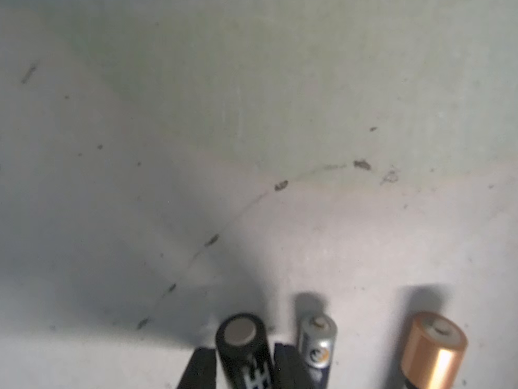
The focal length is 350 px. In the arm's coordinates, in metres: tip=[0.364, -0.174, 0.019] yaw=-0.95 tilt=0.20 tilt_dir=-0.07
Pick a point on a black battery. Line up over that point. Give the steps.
Black battery: pixel (248, 380)
Spot straight below the gripper: (244, 349)
Gap right in the image: about 0.000 m
Gap up in the image: about -0.002 m
Image right, in the arm's axes = (cos(yaw), sin(yaw)) = (cos(-0.95), sin(-0.95)) = (0.582, -0.813)
Image up, in the arm's axes = (-sin(yaw), cos(yaw)) = (0.813, 0.582)
Move = gap right * image right + gap up * image up = 0.000 * (0.582, -0.813) + (-0.002) * (0.813, 0.582) = (-0.002, -0.001) m
New position = tip + move = (0.364, -0.174) + (-0.002, -0.001) = (0.362, -0.175) m
Length of the move = sqrt((-0.002)^2 + (-0.001)^2) = 0.002 m
Lined up before the move (within 0.02 m)? 0.002 < 0.02, so yes
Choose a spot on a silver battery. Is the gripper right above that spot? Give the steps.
Silver battery: pixel (317, 345)
Spot straight below the gripper: (244, 349)
Gap right in the image: about 0.020 m
Gap up in the image: about -0.002 m
Image right, in the arm's axes = (cos(yaw), sin(yaw)) = (cos(-0.95), sin(-0.95)) = (0.582, -0.813)
Image up, in the arm's axes = (-sin(yaw), cos(yaw)) = (0.813, 0.582)
Move = gap right * image right + gap up * image up = 0.020 * (0.582, -0.813) + (-0.002) * (0.813, 0.582) = (0.010, -0.017) m
New position = tip + move = (0.364, -0.174) + (0.010, -0.017) = (0.374, -0.191) m
Length of the move = sqrt(0.010^2 + (-0.017)^2) = 0.01972 m
Lined up (within 0.02 m)? 0.01972 < 0.02, so yes
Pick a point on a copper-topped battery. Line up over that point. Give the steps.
Copper-topped battery: pixel (431, 359)
Spot straight below the gripper: (244, 349)
Gap right in the image: about 0.053 m
Gap up in the image: about -0.006 m
Image right, in the arm's axes = (cos(yaw), sin(yaw)) = (cos(-0.95), sin(-0.95)) = (0.582, -0.813)
Image up, in the arm's axes = (-sin(yaw), cos(yaw)) = (0.813, 0.582)
Move = gap right * image right + gap up * image up = 0.053 * (0.582, -0.813) + (-0.006) * (0.813, 0.582) = (0.026, -0.047) m
New position = tip + move = (0.364, -0.174) + (0.026, -0.047) = (0.390, -0.221) m
Length of the move = sqrt(0.026^2 + (-0.047)^2) = 0.054 m
Lined up before the move (within 0.02 m)? 0.054 >= 0.02, so no
